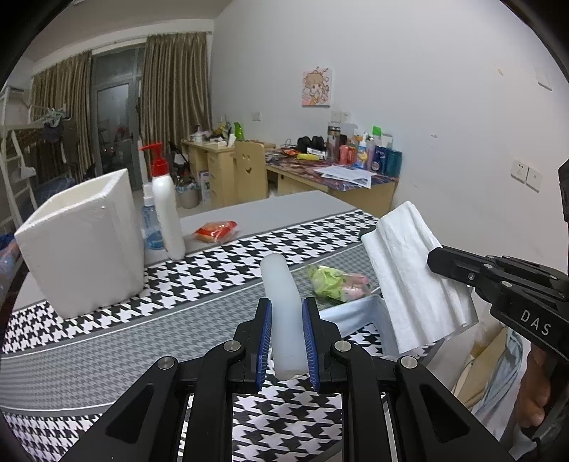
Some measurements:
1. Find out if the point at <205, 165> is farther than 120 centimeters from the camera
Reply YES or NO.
YES
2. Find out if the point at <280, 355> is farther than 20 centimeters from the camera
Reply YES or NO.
NO
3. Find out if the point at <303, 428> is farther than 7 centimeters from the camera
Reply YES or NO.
YES
